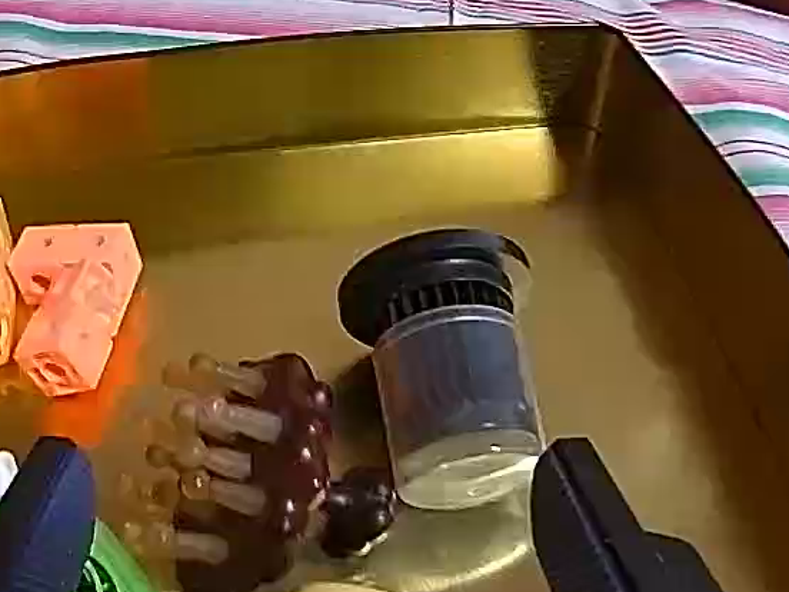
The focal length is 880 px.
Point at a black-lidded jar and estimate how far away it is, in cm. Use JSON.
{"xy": [429, 305], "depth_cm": 23.7}
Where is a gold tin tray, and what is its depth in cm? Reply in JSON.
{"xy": [675, 331], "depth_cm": 28.6}
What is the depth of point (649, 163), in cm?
31.6
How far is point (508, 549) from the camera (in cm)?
23.0
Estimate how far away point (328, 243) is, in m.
0.318
